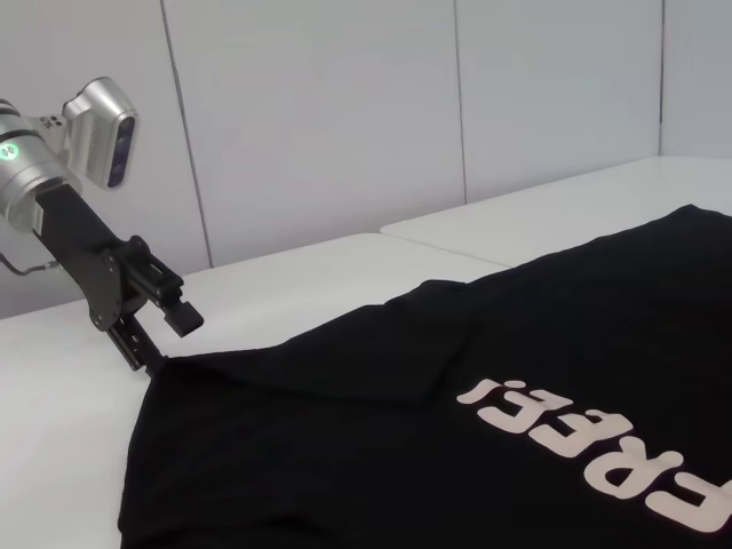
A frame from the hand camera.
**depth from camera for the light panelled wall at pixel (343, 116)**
Somewhere near 36.4 inches.

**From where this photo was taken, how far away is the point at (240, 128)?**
Roughly 34.0 inches.

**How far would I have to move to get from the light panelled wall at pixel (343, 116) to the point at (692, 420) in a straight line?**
Estimated: 25.5 inches.

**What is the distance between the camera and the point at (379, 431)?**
Approximately 16.2 inches.

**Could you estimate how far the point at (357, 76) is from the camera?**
It's 36.2 inches away.

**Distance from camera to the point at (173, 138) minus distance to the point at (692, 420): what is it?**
I'd say 17.3 inches.

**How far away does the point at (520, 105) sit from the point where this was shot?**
Depth: 41.6 inches.

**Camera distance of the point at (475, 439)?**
It's roughly 15.5 inches from the lens.

